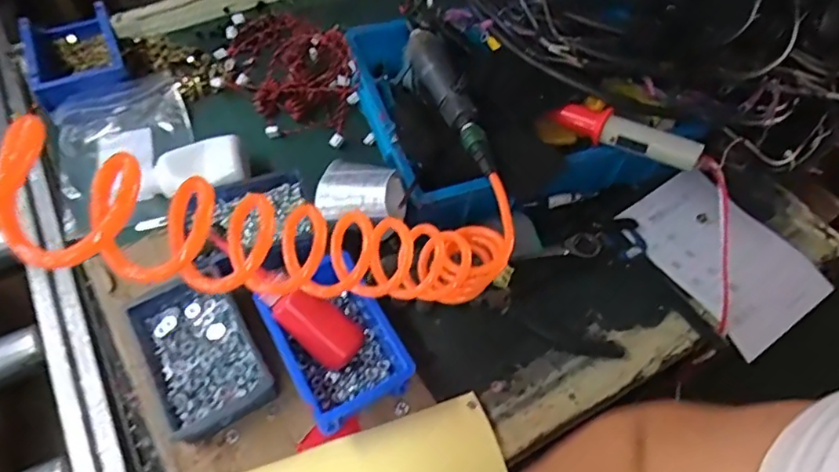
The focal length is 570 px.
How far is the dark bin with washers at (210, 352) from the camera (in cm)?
53.0
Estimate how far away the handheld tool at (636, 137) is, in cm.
59.9
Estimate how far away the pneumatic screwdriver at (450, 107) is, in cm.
62.5
